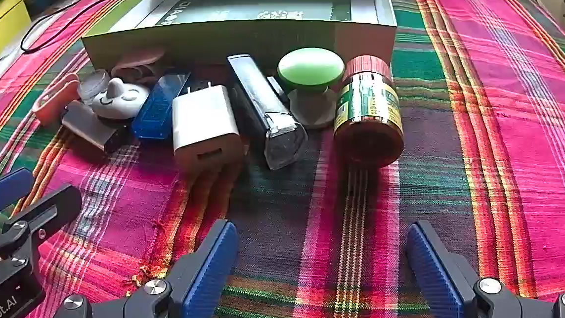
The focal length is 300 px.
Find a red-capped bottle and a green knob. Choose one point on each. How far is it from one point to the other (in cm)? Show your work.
Red-capped bottle: at (369, 113), depth ≈ 12.6 cm
Green knob: at (310, 71), depth ≈ 14.6 cm
Difference in the image plane ≈ 3.4 cm
Depth difference = 14.6 - 12.6 = 2.0 cm
Total distance = √(difference in the image plane² + depth difference²) = √(3.4² + 2.0²) = 3.9 cm
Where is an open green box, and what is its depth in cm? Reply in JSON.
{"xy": [242, 34], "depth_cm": 17.8}
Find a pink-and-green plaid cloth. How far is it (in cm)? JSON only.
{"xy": [519, 113], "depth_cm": 17.2}
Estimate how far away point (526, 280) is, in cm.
10.4
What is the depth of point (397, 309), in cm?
10.2
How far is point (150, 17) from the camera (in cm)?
26.3
